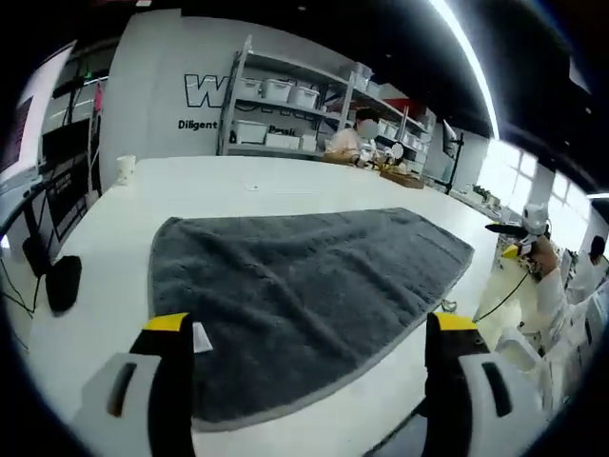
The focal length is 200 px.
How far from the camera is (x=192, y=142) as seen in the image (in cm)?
212.9

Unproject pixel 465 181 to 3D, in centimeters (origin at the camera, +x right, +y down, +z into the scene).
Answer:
(454.0, -136.5, 436.7)

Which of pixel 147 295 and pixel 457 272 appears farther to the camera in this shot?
pixel 457 272

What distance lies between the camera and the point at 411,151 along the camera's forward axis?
4133 millimetres

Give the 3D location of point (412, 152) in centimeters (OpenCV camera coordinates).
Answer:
(251.7, -183.5, 415.1)

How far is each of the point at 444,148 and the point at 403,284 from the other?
6.667ft

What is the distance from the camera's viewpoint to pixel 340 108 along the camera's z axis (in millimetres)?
2883

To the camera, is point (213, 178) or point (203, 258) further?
point (213, 178)

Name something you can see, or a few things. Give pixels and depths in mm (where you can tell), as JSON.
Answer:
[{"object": "paper cup", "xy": [126, 168]}, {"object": "white table", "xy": [228, 186], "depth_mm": 520}, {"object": "dark grey towel", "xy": [295, 286], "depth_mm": 222}]

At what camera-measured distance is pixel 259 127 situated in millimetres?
2199

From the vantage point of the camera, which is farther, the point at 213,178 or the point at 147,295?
the point at 213,178

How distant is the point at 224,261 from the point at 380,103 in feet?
11.606

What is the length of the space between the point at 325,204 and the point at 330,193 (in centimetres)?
12.0

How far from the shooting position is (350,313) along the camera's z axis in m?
0.198

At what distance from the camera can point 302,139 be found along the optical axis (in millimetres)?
2644

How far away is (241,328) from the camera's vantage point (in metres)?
0.154

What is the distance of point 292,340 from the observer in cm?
15.7

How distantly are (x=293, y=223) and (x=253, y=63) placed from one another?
2603 millimetres
